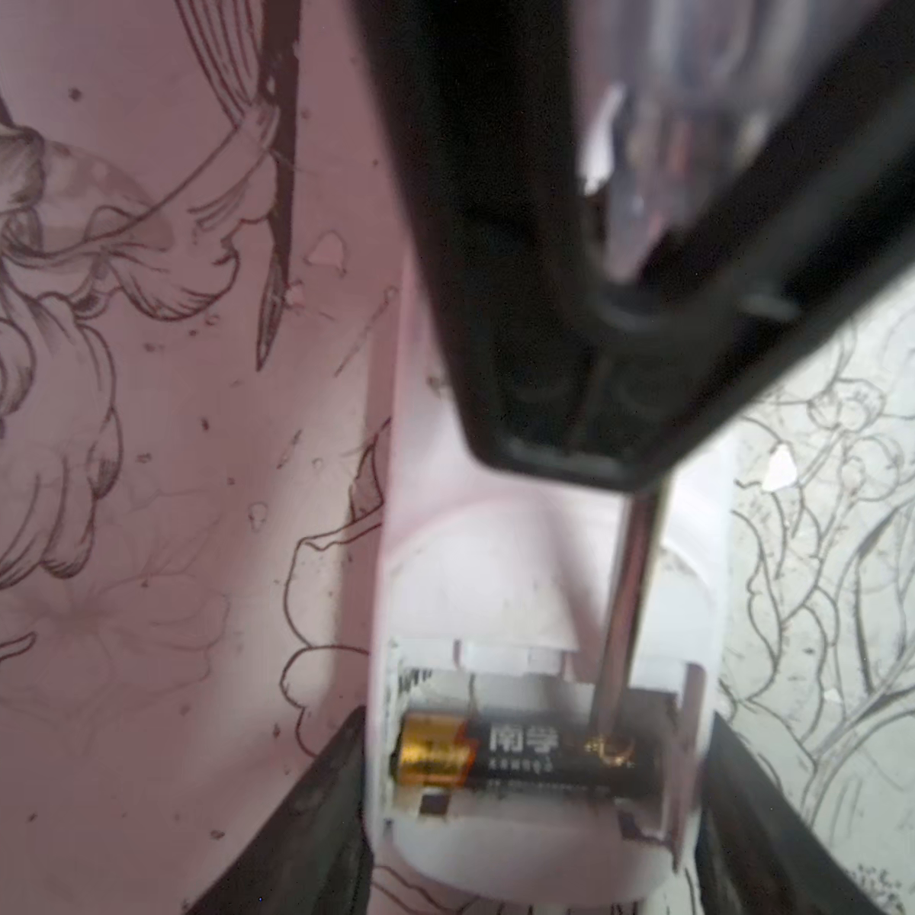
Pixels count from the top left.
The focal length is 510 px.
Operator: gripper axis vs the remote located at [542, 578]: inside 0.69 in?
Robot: No
